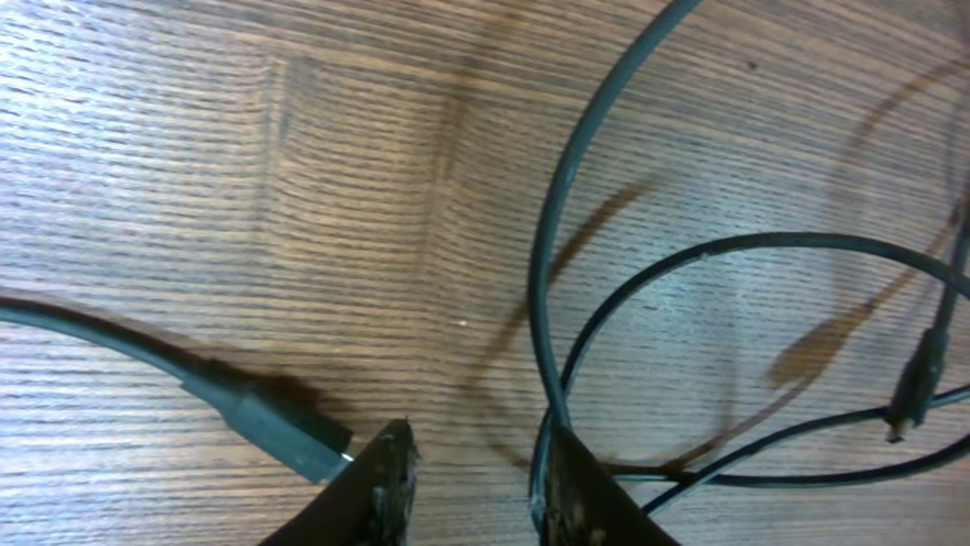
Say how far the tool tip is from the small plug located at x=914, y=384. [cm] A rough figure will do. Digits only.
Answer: 16
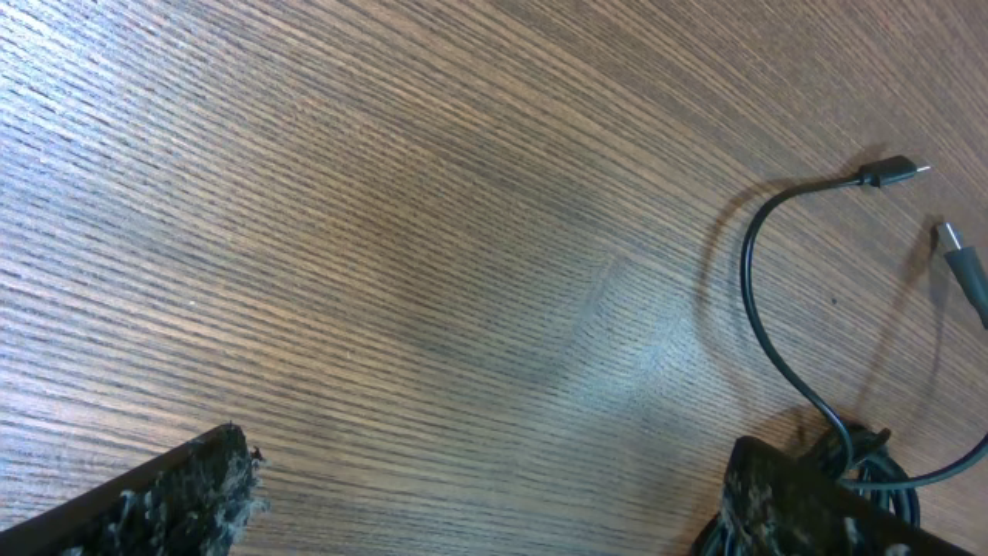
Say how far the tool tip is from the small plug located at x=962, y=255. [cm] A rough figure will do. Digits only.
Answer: 25
